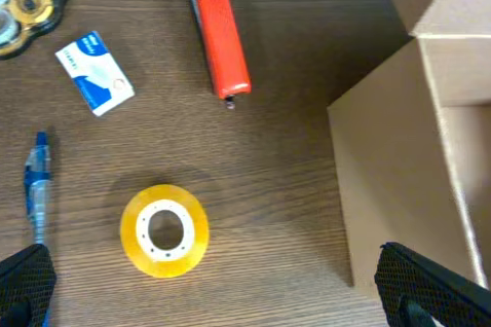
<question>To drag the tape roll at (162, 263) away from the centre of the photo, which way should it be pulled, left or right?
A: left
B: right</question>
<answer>A: left</answer>
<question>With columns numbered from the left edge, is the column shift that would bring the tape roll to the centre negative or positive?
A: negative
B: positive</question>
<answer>B: positive</answer>
